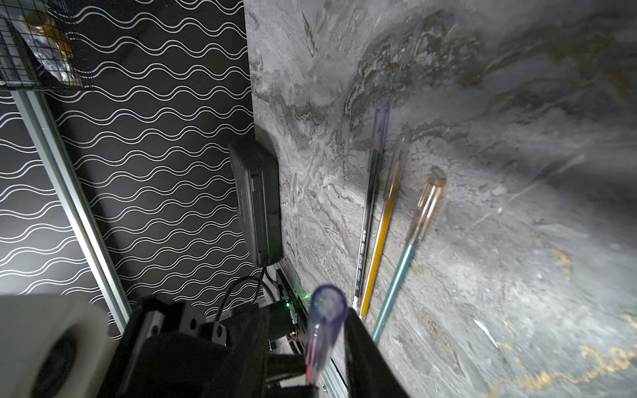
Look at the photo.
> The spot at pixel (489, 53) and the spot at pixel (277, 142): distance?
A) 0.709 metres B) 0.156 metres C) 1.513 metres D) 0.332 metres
D
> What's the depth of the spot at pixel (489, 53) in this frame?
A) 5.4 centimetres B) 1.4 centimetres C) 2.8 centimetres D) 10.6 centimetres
D
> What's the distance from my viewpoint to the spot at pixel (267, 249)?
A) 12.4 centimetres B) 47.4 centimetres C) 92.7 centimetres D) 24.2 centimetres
B
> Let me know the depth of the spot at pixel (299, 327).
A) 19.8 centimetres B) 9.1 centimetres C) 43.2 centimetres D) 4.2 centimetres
C
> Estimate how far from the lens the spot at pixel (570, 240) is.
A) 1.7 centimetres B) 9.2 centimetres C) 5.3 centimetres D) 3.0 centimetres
B
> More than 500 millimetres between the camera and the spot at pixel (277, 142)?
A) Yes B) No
B
